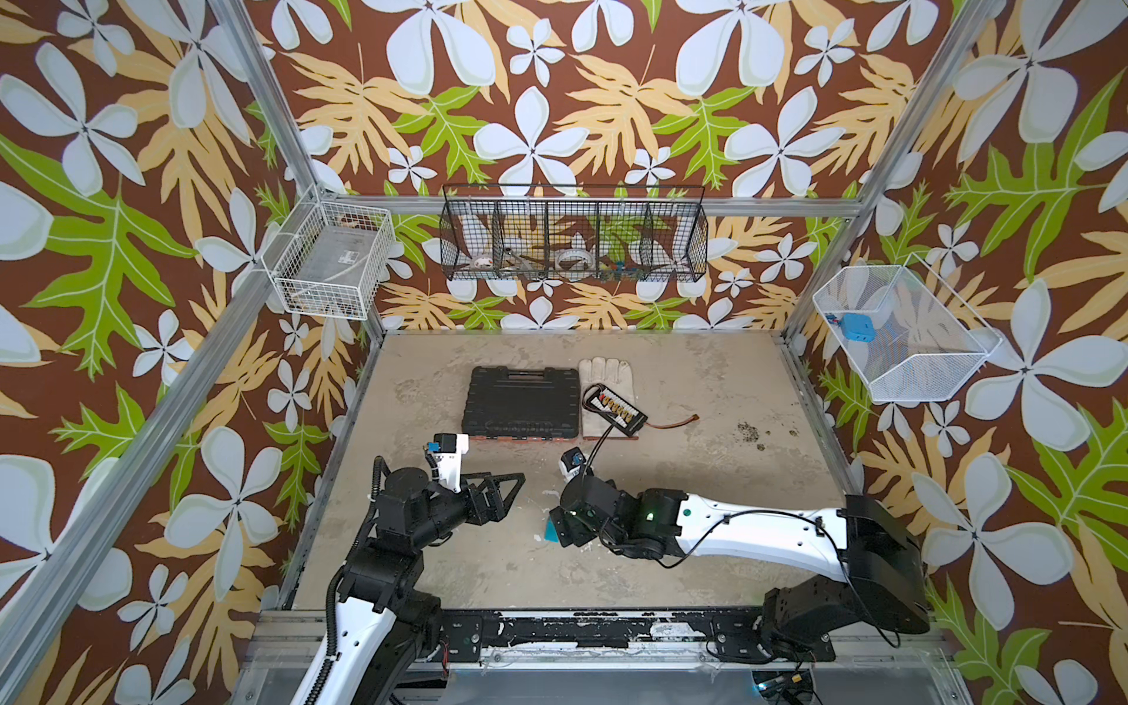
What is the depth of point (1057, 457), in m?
0.572
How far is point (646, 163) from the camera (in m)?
0.893
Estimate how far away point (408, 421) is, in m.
1.044
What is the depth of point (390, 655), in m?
0.600
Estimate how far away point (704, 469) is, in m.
0.970
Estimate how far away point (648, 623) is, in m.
0.776
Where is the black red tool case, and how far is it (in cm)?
(500, 405), 102.1 cm
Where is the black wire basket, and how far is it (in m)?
(498, 231), 0.983 m
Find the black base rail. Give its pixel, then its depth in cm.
(704, 635), 76.4 cm
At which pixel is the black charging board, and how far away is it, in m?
(598, 399), 1.045 m
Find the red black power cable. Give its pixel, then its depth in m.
(695, 416), 1.049 m
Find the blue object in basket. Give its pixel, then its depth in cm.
(855, 326), 87.4 cm
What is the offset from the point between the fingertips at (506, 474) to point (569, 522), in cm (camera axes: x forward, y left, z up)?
-5.5, -10.7, -6.3
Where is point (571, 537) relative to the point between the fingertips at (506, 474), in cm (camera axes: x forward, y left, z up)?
-5.5, -11.0, -8.7
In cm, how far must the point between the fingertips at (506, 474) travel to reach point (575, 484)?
17.4
